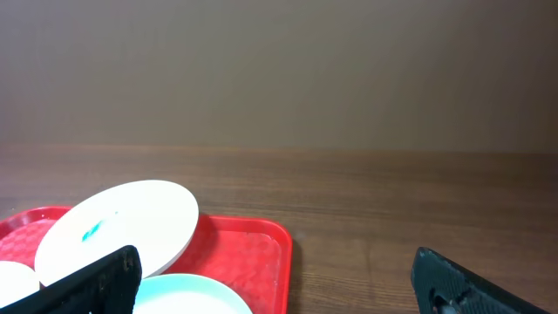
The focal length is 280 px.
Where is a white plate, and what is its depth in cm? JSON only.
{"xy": [140, 214], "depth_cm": 40.6}
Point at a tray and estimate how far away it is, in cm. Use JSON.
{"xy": [239, 251], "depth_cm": 35.1}
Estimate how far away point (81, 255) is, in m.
0.346
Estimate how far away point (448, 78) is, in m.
0.523
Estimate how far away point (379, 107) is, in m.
0.564
